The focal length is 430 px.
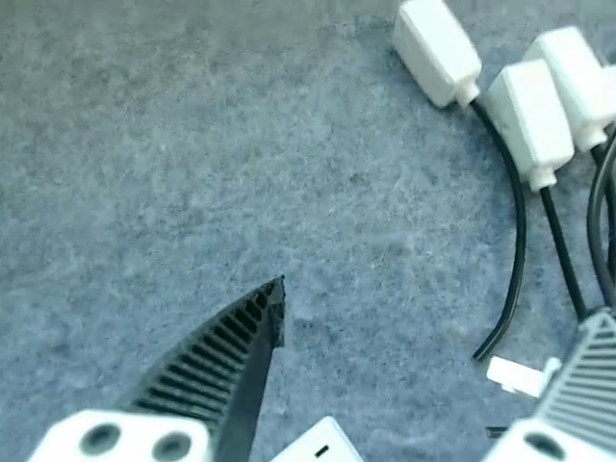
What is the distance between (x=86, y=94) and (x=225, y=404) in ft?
0.795

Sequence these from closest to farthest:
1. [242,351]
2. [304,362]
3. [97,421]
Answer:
[97,421]
[242,351]
[304,362]

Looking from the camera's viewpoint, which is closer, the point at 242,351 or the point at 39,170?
the point at 242,351

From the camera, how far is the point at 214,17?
10.39 inches

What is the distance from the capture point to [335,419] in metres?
0.201

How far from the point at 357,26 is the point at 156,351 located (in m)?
0.210

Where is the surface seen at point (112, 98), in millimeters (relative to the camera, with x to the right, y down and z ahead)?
(-116, -79, 261)

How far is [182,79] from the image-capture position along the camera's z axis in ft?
0.843

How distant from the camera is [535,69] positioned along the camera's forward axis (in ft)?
0.723

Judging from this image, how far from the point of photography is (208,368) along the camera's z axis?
94mm

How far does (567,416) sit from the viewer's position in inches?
3.13

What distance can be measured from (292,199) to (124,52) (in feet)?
0.471

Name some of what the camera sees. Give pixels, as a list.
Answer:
- small white plug (516,375)

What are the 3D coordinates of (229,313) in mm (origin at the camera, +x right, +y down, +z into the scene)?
(-20, 21, 112)

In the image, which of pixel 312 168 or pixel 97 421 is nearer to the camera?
pixel 97 421

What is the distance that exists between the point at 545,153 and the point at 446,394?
0.123m

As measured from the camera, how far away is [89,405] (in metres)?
0.218

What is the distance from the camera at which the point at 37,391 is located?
8.72 inches
